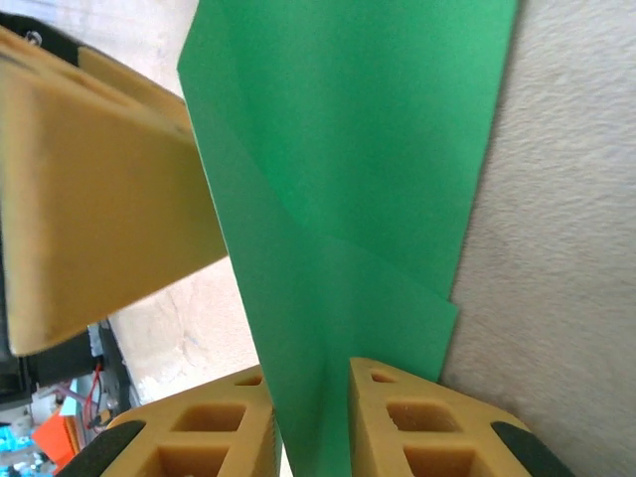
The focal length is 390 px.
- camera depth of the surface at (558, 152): 0.059 metres
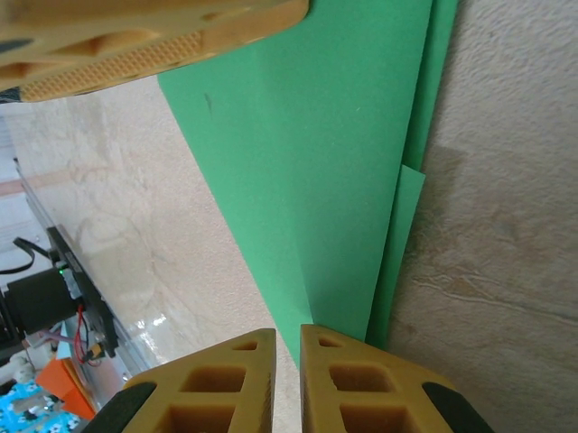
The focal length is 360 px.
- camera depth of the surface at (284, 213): 0.094 metres
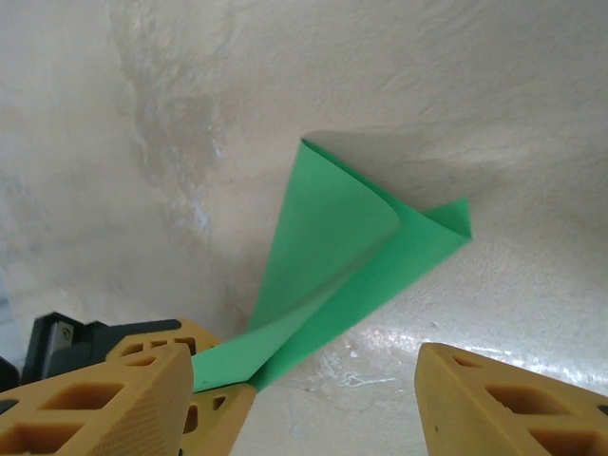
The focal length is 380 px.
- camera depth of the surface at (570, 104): 0.101 metres
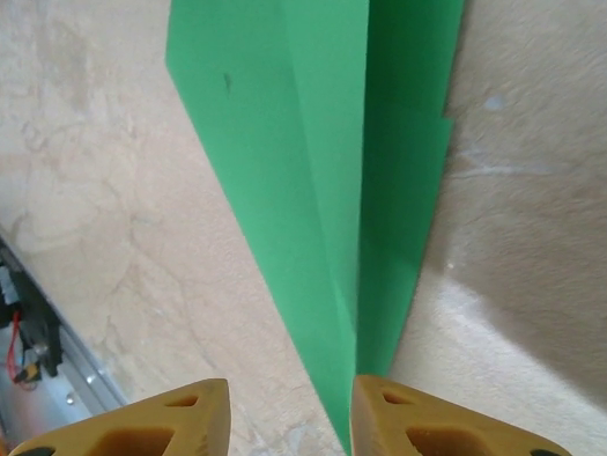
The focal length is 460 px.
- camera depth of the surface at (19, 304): 0.405 metres
